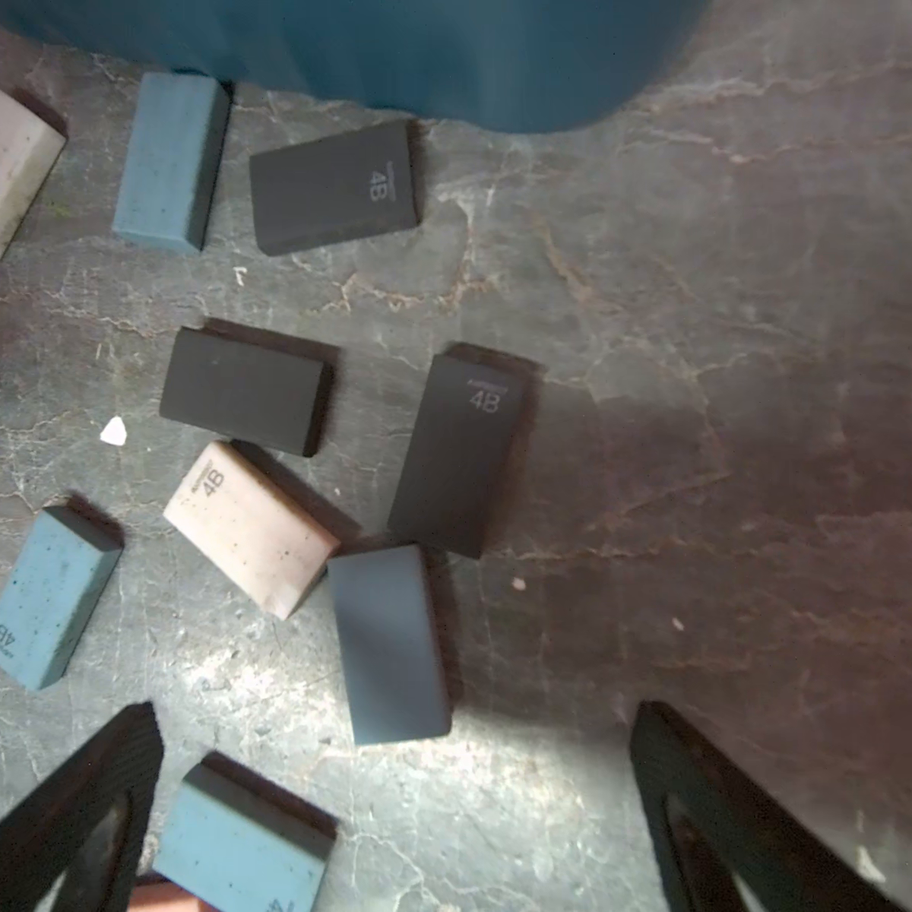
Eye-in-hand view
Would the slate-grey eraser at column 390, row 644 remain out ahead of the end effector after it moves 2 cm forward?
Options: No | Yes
Yes

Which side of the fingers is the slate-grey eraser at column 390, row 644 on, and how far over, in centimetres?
Left by 0.2 cm.

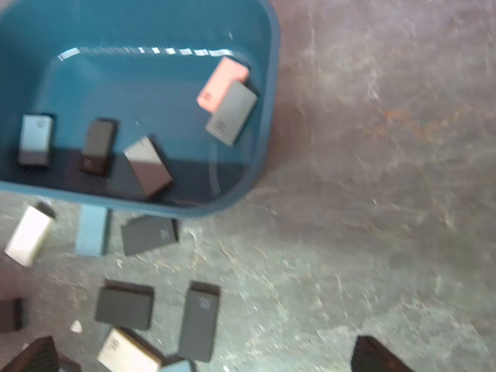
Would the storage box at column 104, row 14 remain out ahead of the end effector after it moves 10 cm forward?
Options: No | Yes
Yes

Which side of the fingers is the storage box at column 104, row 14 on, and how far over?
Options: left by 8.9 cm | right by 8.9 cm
left by 8.9 cm

